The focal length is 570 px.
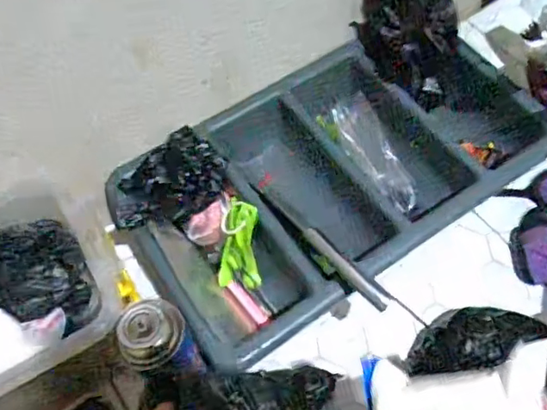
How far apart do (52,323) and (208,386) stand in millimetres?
168

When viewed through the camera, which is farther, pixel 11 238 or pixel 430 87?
pixel 430 87

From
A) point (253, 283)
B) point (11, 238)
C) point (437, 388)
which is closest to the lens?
point (437, 388)

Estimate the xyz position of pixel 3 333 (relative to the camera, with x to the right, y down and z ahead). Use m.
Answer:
(-0.249, 0.119, 0.538)

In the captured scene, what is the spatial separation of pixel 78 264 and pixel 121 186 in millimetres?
143

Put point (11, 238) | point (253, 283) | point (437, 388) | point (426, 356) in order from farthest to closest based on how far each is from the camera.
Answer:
point (253, 283) > point (426, 356) > point (11, 238) > point (437, 388)

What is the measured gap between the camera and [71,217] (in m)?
0.574

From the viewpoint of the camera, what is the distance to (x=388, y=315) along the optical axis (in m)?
0.680

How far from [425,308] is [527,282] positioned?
130 millimetres

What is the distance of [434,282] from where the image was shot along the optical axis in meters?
0.716

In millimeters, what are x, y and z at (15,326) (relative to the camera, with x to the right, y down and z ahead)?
(-241, 114, 543)

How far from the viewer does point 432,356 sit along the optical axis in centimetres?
63.0

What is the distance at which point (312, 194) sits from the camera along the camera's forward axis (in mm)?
748

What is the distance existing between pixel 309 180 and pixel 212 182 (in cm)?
13.5

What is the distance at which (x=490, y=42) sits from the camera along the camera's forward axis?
89.6 centimetres

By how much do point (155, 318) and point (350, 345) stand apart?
25.8cm

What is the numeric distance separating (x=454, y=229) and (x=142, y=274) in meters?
0.416

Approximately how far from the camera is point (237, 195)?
2.269 feet

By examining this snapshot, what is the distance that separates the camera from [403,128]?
743 mm

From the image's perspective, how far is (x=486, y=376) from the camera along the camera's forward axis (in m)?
0.397

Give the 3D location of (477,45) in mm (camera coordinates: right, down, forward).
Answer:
(329, -258, 900)

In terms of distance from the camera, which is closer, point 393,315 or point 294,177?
point 393,315
